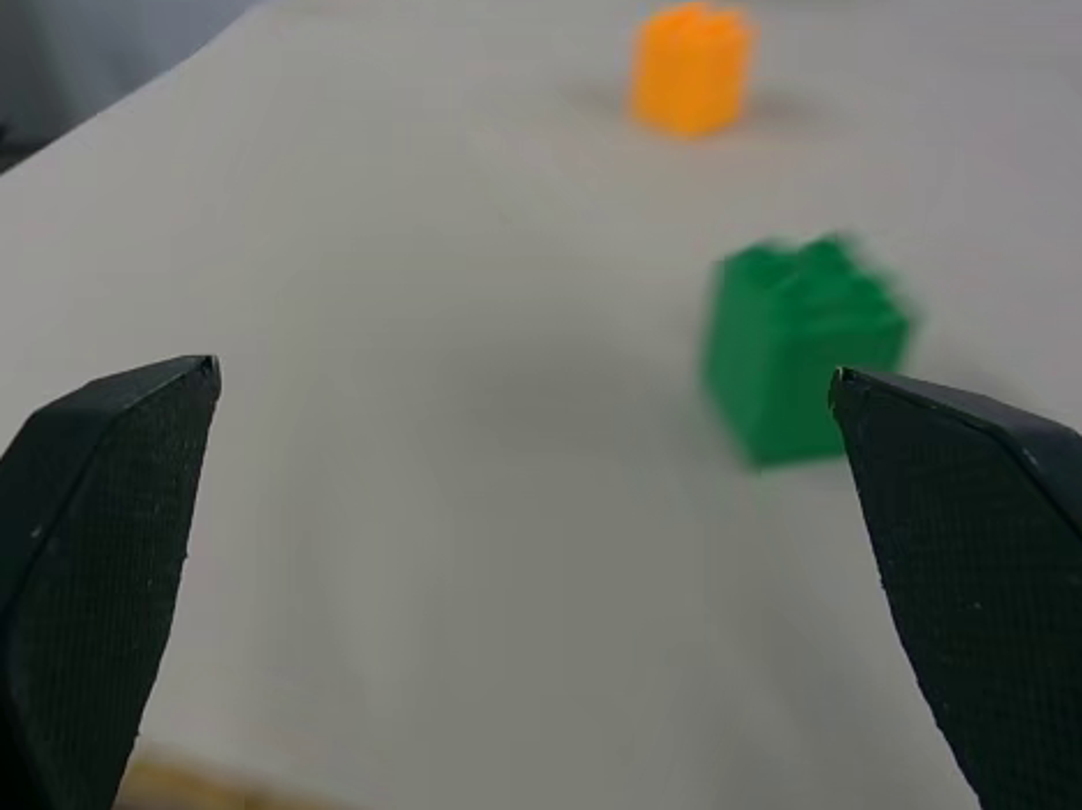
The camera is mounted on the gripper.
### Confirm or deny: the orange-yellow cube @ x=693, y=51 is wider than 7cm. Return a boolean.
False

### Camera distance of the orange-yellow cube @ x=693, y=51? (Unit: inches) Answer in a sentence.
Looking through the camera, the orange-yellow cube @ x=693, y=51 is about 14in away.

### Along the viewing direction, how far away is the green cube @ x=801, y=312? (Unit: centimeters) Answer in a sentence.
Looking through the camera, the green cube @ x=801, y=312 is about 21cm away.

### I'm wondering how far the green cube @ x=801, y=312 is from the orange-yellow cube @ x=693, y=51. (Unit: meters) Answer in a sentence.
The actual distance between the orange-yellow cube @ x=693, y=51 and the green cube @ x=801, y=312 is close to 0.19m.

